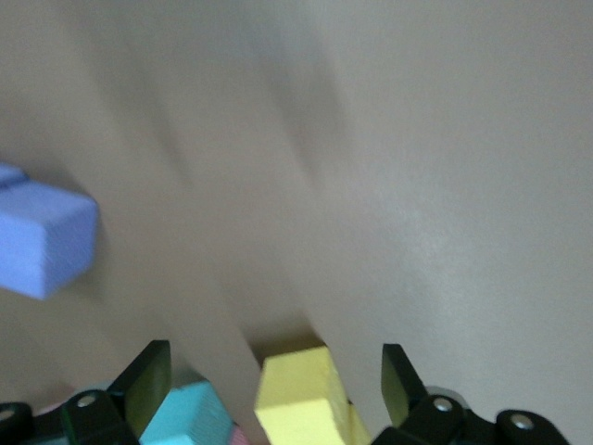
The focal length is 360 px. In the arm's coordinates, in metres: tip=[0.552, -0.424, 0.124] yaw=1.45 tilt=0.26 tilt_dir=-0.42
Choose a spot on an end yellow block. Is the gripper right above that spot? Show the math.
End yellow block: pixel (301, 399)
Going straight down, the gripper lands at: (298, 250)
Offset right in the image ≈ 0.004 m
Offset up in the image ≈ -0.097 m
Image right, in the arm's axes = (cos(yaw), sin(yaw)) = (cos(1.45), sin(1.45)) = (0.121, 0.993)
Image up, in the arm's axes = (-sin(yaw), cos(yaw)) = (-0.993, 0.121)
Move = offset right · image right + offset up · image up = 0.004 · (0.121, 0.993) + (-0.097) · (-0.993, 0.121) = (0.097, -0.008) m
New position = tip + move = (0.552, -0.424) + (0.097, -0.008) = (0.649, -0.432) m
Distance to move = √(0.097² + (-0.008)²) = 0.097 m
Lined up (within 0.02 m)? 0.097 ≥ 0.02, so no
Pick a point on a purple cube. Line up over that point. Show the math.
Purple cube: pixel (42, 241)
Going straight down, the gripper lands at: (298, 250)
Offset right in the image ≈ -0.169 m
Offset up in the image ≈ 0.029 m
Image right, in the arm's axes = (cos(yaw), sin(yaw)) = (cos(1.45), sin(1.45)) = (0.121, 0.993)
Image up, in the arm's axes = (-sin(yaw), cos(yaw)) = (-0.993, 0.121)
Move = offset right · image right + offset up · image up = -0.169 · (0.121, 0.993) + 0.029 · (-0.993, 0.121) = (-0.049, -0.164) m
New position = tip + move = (0.552, -0.424) + (-0.049, -0.164) = (0.503, -0.588) m
Distance to move = √((-0.049)² + (-0.164)²) = 0.171 m
Lined up before the move (within 0.02 m)? 0.171 ≥ 0.02, so no
